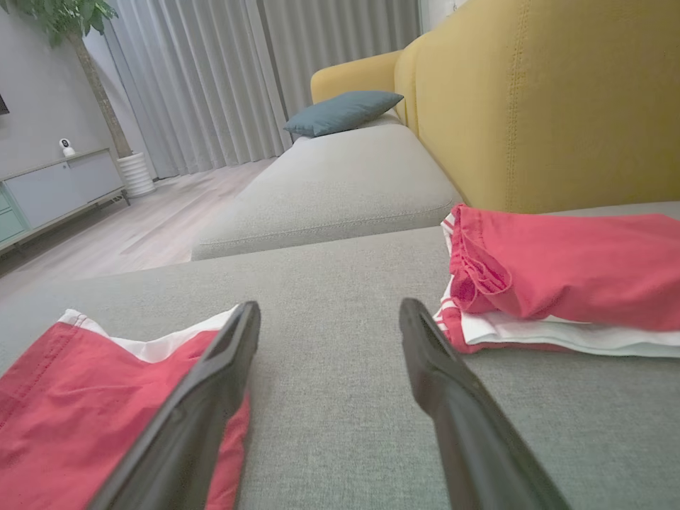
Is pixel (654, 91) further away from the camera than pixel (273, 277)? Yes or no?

yes

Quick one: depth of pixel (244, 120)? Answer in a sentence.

The estimated depth of pixel (244, 120) from the camera is 3.713 meters.

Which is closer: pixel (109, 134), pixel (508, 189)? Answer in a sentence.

Of pixel (508, 189) and pixel (109, 134), the one nearer the lens is pixel (508, 189).

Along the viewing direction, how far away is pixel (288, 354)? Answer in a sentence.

The range from the camera to pixel (288, 354) is 0.257 meters.

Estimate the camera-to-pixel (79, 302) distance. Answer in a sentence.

Relative to the camera, pixel (79, 302) sits at a depth of 0.439 meters.

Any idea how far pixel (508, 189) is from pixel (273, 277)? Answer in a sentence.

Pixel (508, 189) and pixel (273, 277) are 0.399 meters apart.

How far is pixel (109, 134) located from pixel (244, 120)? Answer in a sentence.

From pixel (109, 134) to pixel (244, 120) it is 1.302 meters.

